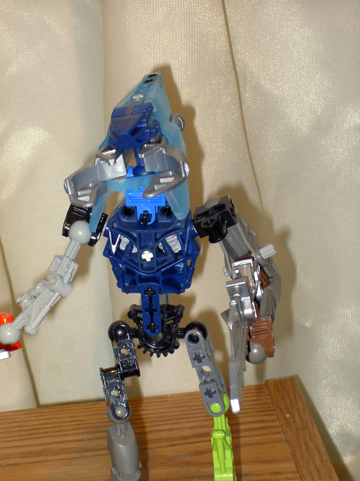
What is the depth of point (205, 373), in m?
0.83
